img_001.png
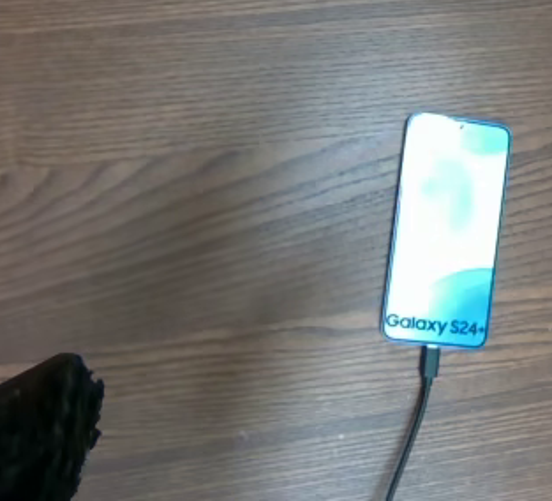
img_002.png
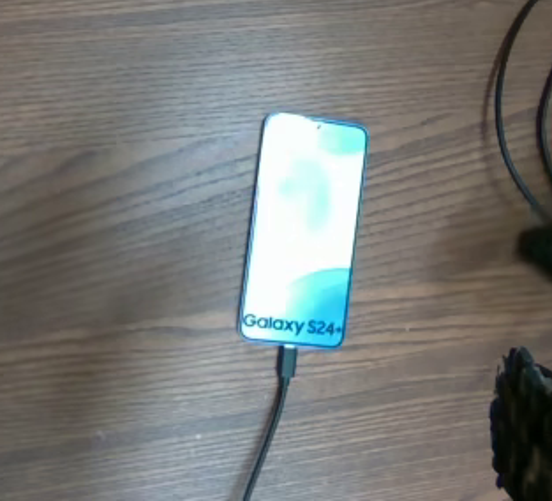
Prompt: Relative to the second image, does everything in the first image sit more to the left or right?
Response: right

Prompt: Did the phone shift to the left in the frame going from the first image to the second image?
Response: yes

